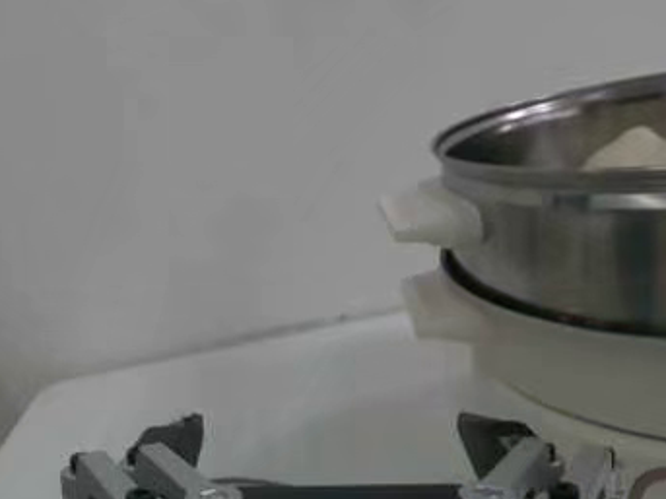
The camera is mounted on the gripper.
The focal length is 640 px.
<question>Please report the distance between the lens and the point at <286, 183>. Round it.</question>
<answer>67 cm.</answer>
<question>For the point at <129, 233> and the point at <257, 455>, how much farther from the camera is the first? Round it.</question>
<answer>17 cm.</answer>
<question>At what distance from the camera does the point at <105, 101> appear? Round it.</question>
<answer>63 cm.</answer>
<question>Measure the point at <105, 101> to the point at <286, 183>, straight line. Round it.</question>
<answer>20 cm.</answer>
